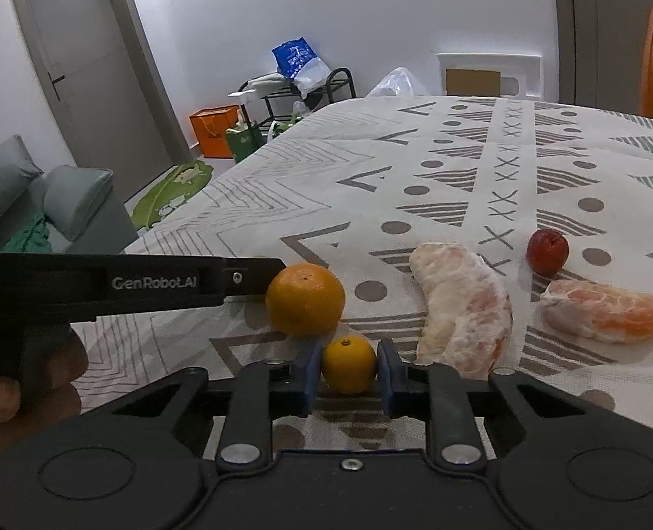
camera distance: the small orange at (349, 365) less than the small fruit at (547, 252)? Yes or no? yes
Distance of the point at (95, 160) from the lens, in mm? 2066 mm
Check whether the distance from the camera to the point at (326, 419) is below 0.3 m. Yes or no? yes
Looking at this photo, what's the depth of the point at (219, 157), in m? 2.423 m
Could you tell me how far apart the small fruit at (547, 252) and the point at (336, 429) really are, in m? 0.136 m
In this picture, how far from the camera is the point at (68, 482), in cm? 4.2 cm
